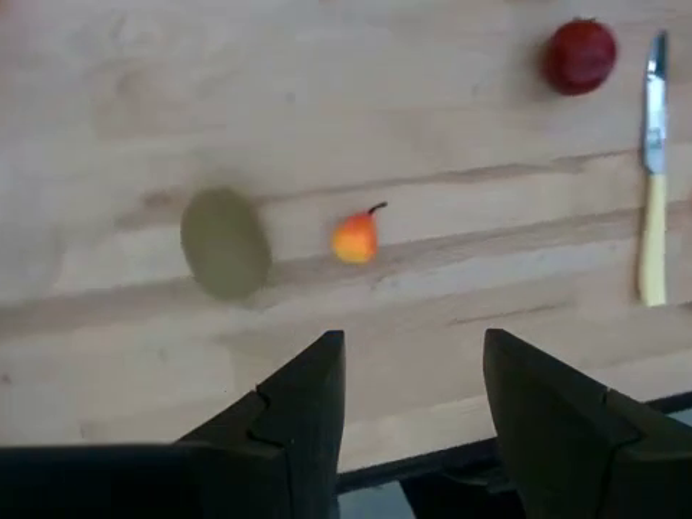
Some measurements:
### Depth to the spot at pixel [131, 28], please. A rough figure will do.
11 in.

### Depth to the spot at pixel [253, 62], please. A rough figure will do.
12 in.

### Depth to the spot at pixel [407, 270], please. A rough figure will do.
14 in.

### Depth to the spot at pixel [330, 490], please. A rough figure will do.
3 in.

### Depth to the spot at pixel [82, 134], please. A rough figure will do.
12 in.

### Depth to the spot at pixel [147, 107], please. A rough figure will do.
12 in.

### Looking at this photo, what's the depth of the spot at pixel [446, 162]? A rough figure will do.
13 in.

